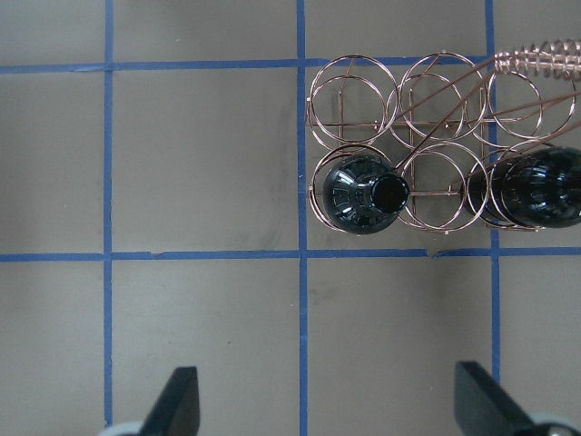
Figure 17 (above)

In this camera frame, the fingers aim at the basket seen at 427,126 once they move up.
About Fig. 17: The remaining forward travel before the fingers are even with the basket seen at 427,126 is thirty-seven centimetres.
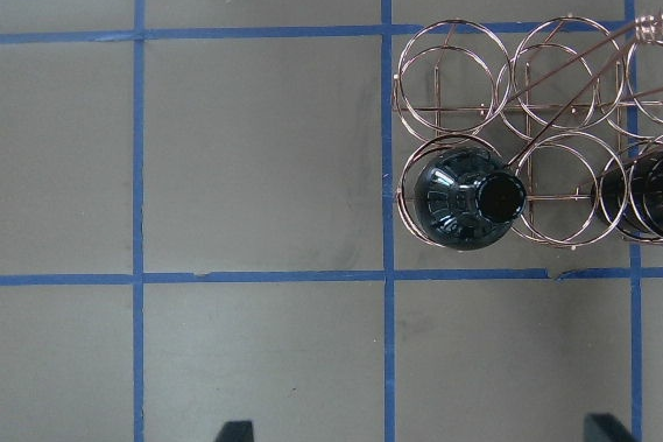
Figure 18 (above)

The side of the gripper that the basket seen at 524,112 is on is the right.
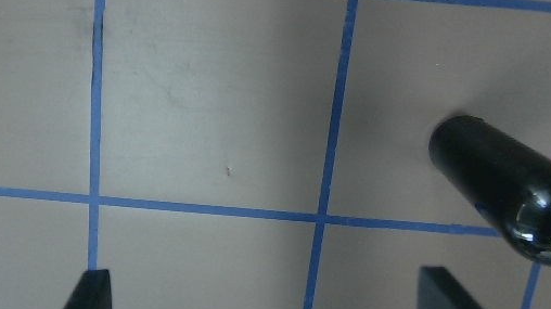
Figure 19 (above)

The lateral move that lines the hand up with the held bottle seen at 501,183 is twenty centimetres to the right.
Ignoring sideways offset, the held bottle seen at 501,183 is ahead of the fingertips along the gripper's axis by twenty-two centimetres.
